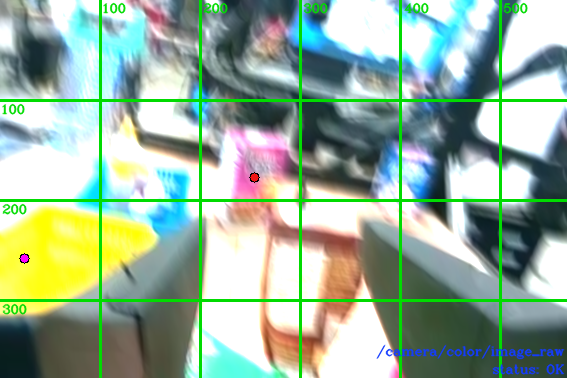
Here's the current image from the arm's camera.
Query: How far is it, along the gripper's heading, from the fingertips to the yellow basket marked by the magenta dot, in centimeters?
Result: 19.7 cm
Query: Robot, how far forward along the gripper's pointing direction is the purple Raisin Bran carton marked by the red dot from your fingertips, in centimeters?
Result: 39.5 cm
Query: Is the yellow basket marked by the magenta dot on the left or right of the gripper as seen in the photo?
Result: left
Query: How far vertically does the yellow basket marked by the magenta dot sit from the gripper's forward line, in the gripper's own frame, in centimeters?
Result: 14.2 cm down
